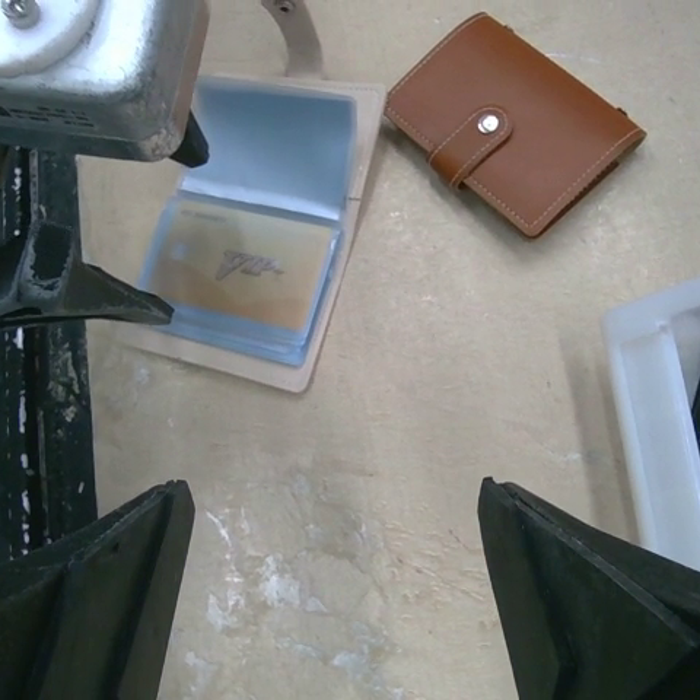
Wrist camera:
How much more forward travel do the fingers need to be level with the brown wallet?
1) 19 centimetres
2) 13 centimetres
1
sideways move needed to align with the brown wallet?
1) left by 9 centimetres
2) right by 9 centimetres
2
